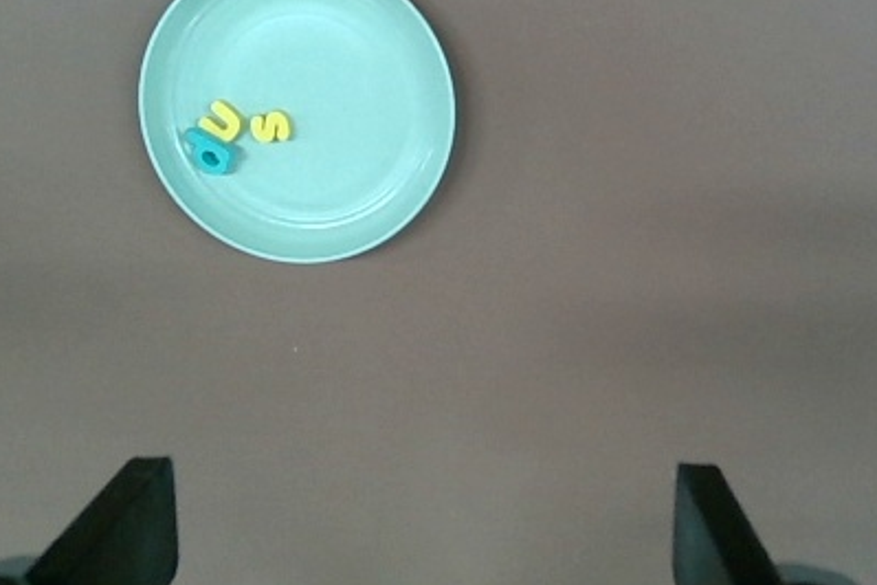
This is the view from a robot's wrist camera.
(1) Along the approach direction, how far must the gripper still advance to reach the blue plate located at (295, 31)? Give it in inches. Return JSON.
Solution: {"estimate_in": 15.6}
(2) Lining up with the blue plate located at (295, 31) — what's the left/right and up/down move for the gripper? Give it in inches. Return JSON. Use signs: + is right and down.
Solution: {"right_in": -4.3, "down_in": -4.1}
